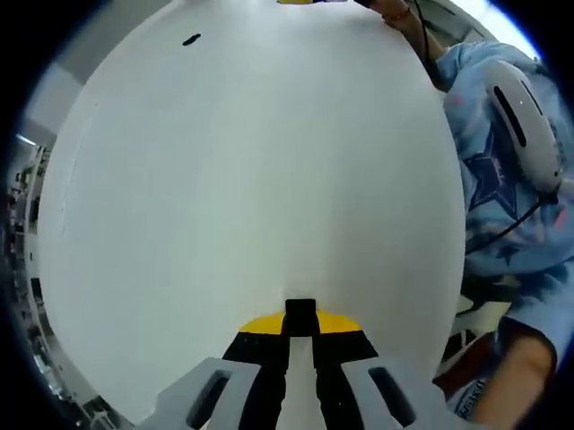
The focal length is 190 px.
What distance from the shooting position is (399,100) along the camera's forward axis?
0.138 metres

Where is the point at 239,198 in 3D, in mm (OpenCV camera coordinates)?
(-40, -19, 131)

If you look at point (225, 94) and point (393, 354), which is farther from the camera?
point (225, 94)

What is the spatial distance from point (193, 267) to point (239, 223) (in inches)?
2.00

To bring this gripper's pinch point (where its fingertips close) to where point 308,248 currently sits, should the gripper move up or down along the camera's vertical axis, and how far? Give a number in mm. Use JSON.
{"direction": "up", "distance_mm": 35}

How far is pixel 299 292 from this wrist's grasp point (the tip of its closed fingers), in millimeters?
7

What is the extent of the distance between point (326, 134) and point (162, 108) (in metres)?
0.182

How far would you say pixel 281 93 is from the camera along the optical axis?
0.456ft

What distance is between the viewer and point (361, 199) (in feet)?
0.427

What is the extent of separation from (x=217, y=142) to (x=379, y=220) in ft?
0.462

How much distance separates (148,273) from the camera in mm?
128

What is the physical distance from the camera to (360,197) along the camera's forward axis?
130 mm

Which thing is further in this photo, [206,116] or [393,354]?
[206,116]

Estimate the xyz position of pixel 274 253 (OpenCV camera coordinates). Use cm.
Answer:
(-1.4, 1.9, 12.8)

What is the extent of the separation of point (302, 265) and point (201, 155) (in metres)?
0.119

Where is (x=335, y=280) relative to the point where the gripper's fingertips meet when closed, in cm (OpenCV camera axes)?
(3.1, -1.2, 0.1)

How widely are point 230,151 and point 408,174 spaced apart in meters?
0.144

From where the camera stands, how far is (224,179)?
0.133 metres

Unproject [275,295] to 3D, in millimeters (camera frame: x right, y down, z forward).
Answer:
(-13, 49, 125)

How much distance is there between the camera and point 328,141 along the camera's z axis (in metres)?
0.134

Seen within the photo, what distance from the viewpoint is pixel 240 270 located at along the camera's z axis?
0.418 feet

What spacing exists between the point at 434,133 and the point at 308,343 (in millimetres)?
221

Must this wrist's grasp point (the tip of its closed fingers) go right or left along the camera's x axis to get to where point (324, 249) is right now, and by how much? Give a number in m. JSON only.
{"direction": "right", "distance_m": 0.022}

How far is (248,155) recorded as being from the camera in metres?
0.134

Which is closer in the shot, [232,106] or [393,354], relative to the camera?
[393,354]
